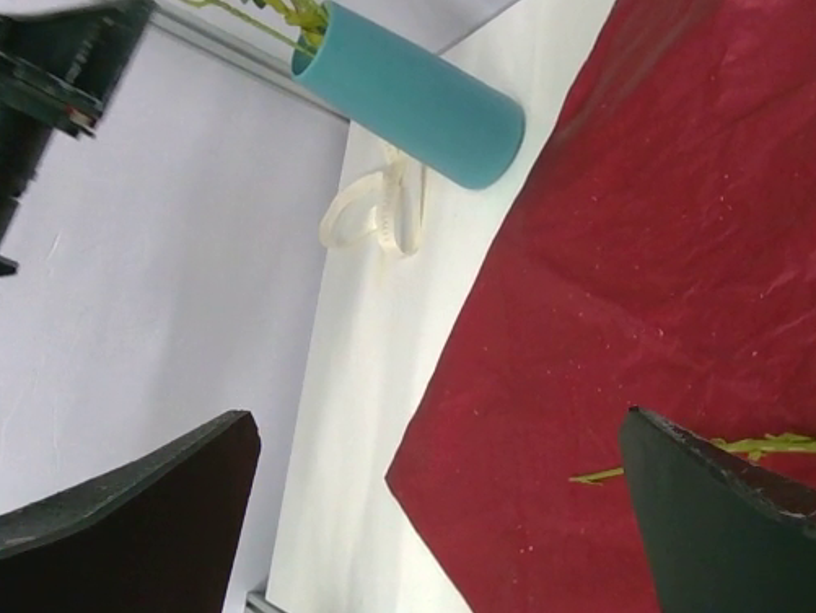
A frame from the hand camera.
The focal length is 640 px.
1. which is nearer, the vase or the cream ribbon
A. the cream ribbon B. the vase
B
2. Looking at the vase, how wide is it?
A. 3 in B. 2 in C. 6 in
A
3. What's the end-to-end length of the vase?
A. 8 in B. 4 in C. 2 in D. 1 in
A
